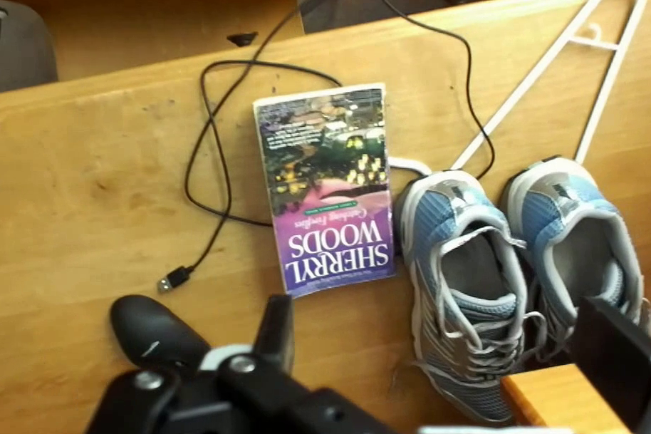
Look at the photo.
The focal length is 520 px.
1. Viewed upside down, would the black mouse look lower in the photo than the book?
no
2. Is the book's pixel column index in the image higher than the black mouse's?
yes
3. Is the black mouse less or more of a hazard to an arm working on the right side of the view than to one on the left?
less
